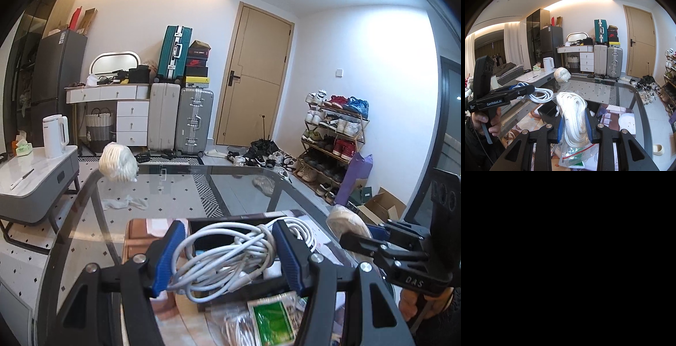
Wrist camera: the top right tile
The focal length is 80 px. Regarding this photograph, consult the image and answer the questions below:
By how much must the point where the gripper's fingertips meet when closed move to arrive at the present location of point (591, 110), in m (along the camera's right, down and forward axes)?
(0.059, 0.032, 0.145)

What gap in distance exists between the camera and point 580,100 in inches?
5.14

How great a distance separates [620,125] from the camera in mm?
244

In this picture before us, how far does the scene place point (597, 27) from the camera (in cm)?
132.4

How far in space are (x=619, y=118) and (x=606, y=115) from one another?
54 millimetres

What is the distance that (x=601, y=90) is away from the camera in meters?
0.48

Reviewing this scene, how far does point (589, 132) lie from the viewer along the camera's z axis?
0.252 feet

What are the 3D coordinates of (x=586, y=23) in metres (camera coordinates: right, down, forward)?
(0.346, -1.923, 1.654)

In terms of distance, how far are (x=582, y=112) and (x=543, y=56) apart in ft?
8.51

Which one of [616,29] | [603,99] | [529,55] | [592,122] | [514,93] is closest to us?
[592,122]

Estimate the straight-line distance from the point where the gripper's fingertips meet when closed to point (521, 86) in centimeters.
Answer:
12.0

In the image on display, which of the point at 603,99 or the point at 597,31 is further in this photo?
the point at 597,31

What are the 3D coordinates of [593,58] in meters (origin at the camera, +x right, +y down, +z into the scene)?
(0.436, -0.772, 1.738)

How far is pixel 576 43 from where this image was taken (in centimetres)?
178.4

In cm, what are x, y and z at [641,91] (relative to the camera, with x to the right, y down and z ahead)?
(128.8, 1.3, 116.0)

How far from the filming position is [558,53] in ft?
7.14

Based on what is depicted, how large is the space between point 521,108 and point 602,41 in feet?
6.11

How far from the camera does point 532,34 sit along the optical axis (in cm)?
207.9

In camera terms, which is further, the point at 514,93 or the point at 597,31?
the point at 597,31

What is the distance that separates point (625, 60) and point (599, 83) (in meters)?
1.89

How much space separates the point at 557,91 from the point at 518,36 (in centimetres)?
377.8

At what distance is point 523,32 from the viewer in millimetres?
2098

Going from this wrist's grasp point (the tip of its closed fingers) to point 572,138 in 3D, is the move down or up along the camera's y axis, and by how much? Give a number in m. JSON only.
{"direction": "down", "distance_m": 0.027}

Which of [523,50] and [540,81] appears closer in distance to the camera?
[540,81]

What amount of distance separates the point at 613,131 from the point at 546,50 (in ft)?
8.27

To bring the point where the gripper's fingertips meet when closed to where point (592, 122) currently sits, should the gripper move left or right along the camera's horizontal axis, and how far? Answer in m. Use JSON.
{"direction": "right", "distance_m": 0.020}

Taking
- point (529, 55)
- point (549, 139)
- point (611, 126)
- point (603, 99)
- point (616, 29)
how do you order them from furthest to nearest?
point (529, 55) → point (616, 29) → point (603, 99) → point (611, 126) → point (549, 139)
